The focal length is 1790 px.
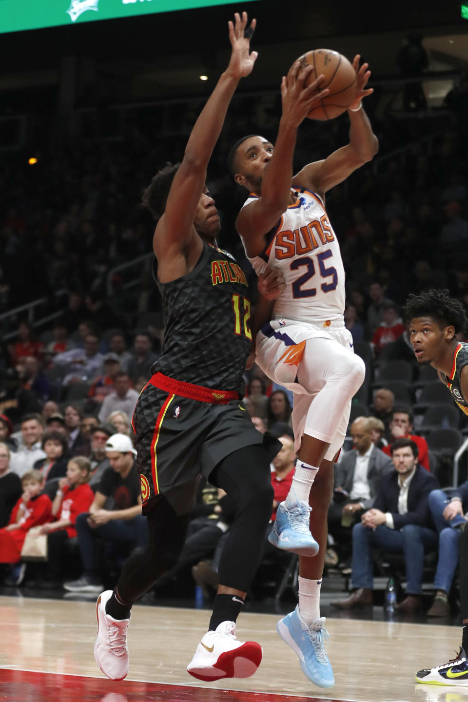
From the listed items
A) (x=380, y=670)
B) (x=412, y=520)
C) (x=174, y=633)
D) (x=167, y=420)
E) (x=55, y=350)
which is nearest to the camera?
(x=167, y=420)

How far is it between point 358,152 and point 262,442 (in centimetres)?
166

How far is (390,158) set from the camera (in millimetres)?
27223

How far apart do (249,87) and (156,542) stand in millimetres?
25928

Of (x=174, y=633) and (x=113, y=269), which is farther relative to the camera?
(x=113, y=269)

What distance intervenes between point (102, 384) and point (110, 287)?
584 centimetres

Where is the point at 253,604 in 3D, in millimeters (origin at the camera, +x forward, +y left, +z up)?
(14674, -162, -2077)

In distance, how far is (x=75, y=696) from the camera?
21.8ft

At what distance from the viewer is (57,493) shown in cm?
1719

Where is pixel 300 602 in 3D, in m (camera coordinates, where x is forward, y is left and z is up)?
(7.80, -0.29, -1.09)

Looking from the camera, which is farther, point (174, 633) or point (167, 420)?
point (174, 633)

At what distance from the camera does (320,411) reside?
7.26m

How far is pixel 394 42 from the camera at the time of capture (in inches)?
1180

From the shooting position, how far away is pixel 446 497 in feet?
46.5

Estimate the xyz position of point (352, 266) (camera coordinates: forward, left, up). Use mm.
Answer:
(23729, -1568, 1122)

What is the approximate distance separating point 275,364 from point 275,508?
7242 mm

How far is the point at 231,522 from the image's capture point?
50.2 feet

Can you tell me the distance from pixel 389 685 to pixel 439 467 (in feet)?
28.7

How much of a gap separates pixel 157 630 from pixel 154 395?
4.45 m

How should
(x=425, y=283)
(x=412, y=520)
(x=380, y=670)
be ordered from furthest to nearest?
(x=425, y=283), (x=412, y=520), (x=380, y=670)

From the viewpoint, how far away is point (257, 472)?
6584 millimetres

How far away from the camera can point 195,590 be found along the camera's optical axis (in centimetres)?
1612

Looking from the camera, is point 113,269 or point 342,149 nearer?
point 342,149
